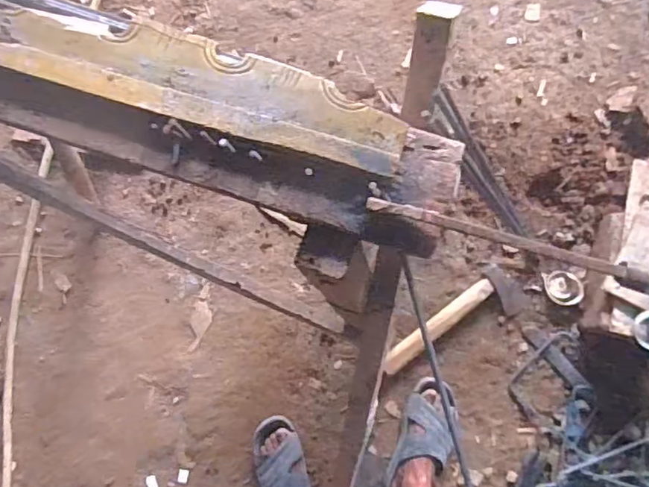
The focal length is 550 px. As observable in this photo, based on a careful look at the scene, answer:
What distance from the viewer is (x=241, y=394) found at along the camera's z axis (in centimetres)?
136.1

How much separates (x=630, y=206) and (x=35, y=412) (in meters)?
1.49

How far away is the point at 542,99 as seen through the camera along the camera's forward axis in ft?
4.33

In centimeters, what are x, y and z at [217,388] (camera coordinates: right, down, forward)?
(-26.5, 34.8, 136.1)

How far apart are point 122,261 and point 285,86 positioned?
39.45 inches

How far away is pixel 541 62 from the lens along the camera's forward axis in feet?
4.38

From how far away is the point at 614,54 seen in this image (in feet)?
4.45

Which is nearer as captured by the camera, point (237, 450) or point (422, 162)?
point (422, 162)

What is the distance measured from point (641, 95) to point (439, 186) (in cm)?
101.5

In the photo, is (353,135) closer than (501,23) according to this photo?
Yes

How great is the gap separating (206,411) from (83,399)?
334 mm

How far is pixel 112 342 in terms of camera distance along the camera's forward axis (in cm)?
141.6

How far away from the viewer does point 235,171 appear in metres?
0.54

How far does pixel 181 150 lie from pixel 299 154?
4.89 inches

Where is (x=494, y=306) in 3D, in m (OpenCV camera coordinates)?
(0.391, 0.143, 1.319)

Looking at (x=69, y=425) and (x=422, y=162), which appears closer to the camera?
(x=422, y=162)

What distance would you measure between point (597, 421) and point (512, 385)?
0.623 feet

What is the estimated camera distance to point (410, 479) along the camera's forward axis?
1203 mm

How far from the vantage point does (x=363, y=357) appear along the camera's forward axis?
1.32 m

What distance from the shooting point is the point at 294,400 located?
1.33m

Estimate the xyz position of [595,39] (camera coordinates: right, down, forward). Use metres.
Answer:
(0.661, -0.503, 1.352)
